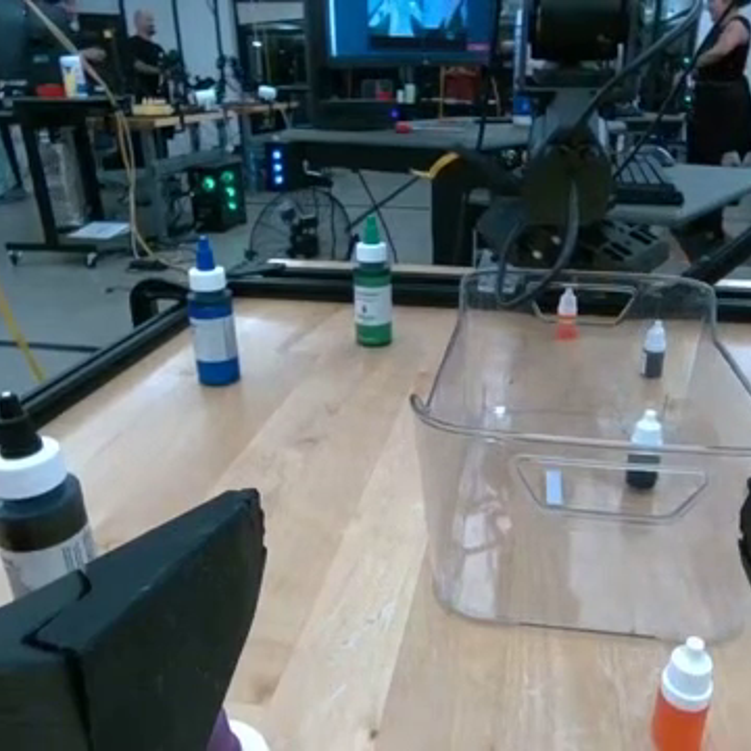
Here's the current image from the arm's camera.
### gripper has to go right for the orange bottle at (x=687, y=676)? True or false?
true

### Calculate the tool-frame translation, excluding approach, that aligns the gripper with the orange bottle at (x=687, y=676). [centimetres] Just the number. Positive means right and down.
(7.7, 12.1)

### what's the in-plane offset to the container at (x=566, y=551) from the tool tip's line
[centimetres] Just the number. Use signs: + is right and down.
(4.3, 10.5)

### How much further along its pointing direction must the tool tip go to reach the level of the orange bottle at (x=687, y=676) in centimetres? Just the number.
8.8

